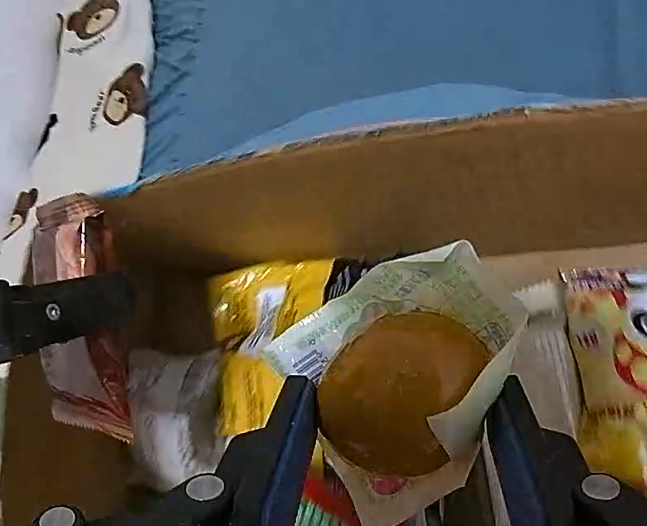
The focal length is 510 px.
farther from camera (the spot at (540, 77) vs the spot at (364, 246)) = the spot at (540, 77)
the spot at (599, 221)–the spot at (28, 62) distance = 1.43 m
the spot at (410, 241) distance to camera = 0.22 m
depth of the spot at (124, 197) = 0.21 m
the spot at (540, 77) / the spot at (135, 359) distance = 0.62 m
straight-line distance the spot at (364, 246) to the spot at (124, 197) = 0.11 m
